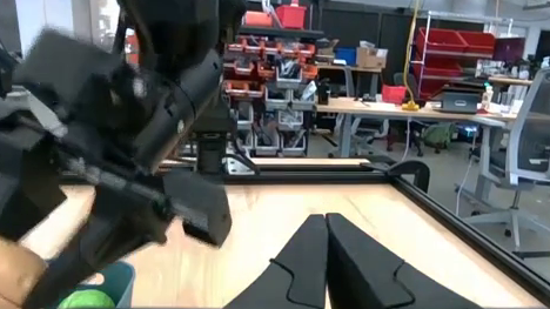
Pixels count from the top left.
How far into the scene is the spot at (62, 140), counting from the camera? About 228 millimetres.
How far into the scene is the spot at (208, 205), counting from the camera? About 220 millimetres.
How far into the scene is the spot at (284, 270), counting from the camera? About 69 millimetres.
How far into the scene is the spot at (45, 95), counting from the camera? About 201 millimetres.
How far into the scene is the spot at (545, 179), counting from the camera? About 1968 millimetres.
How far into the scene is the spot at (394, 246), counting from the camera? About 507 millimetres.
